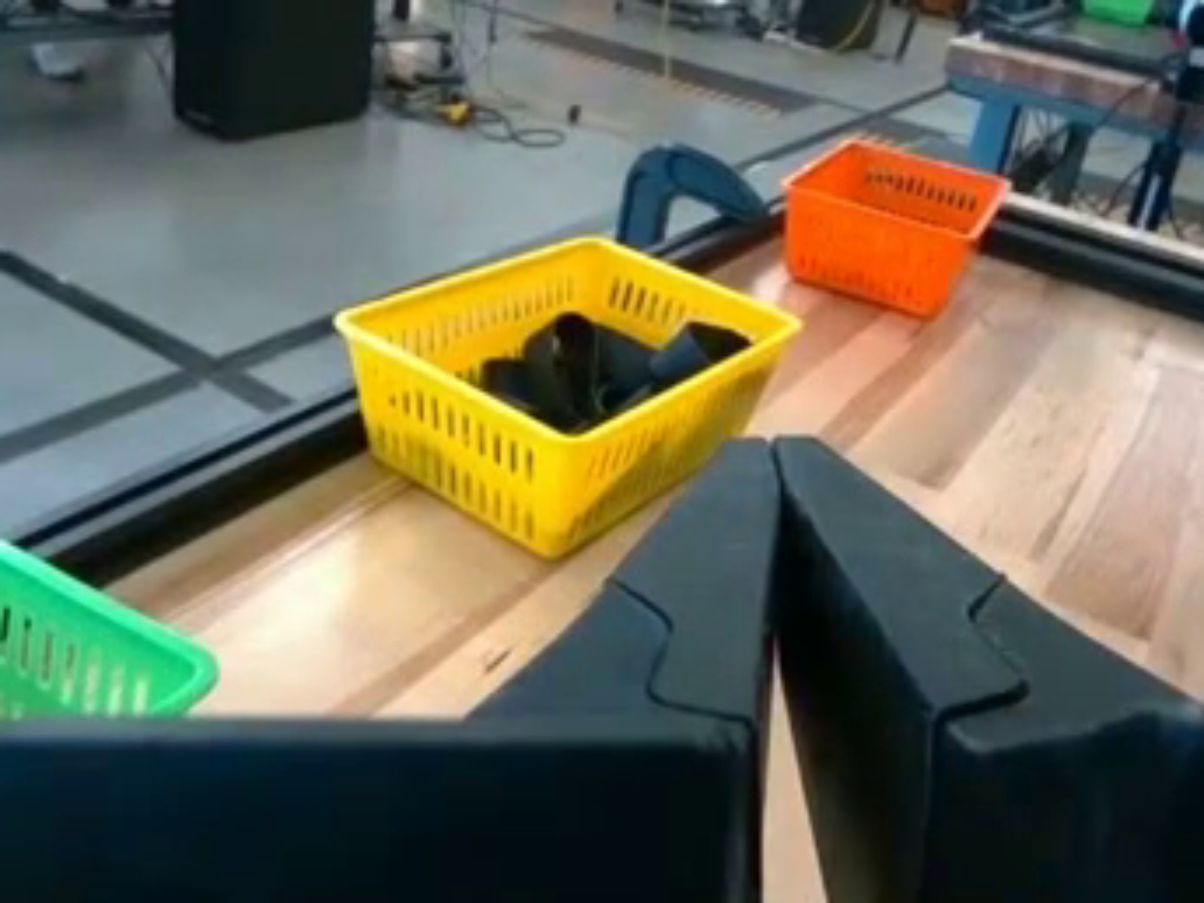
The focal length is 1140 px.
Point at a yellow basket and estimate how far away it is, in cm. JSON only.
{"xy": [547, 484], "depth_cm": 36.0}
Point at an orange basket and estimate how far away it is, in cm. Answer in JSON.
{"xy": [852, 218], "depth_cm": 63.0}
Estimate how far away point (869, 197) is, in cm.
76.9
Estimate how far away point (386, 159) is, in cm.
348.6
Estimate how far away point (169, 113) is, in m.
3.587
